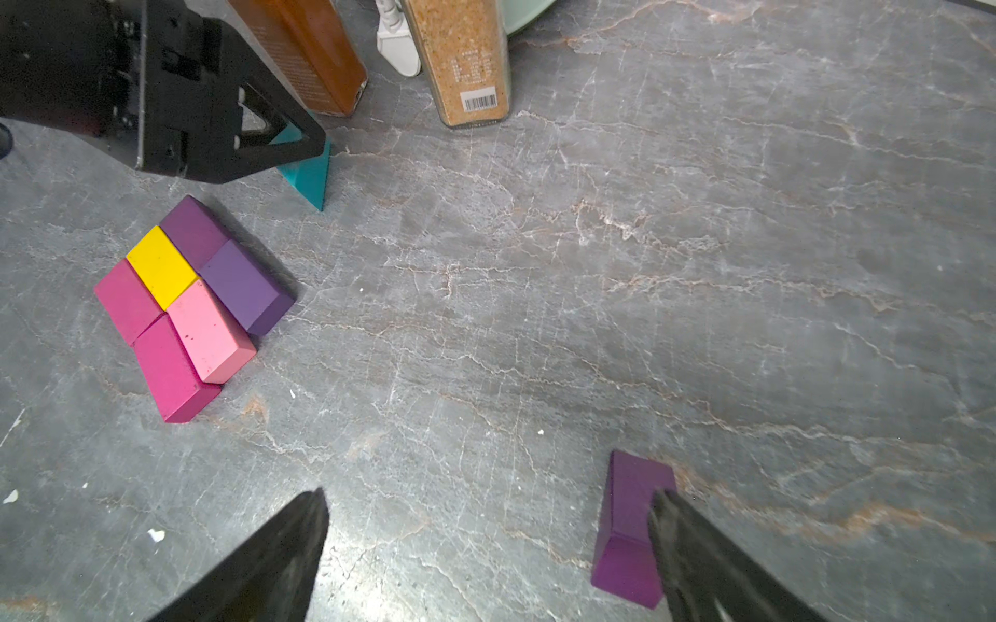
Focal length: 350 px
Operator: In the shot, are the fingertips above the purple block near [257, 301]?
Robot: No.
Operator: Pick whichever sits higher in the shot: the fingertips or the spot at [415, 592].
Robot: The fingertips.
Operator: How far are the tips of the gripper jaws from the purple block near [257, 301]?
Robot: 198 millimeters.
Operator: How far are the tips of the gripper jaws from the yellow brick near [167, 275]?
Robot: 269 millimeters.
